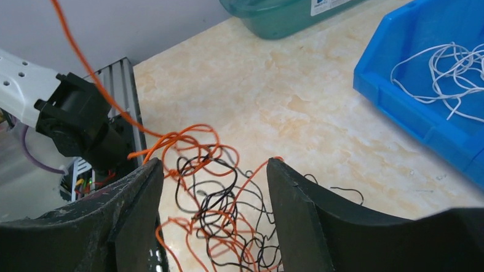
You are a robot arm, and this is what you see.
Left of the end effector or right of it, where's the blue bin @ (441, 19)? I'd say right.
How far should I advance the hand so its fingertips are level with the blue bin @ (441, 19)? I'd say 21.7 centimeters.
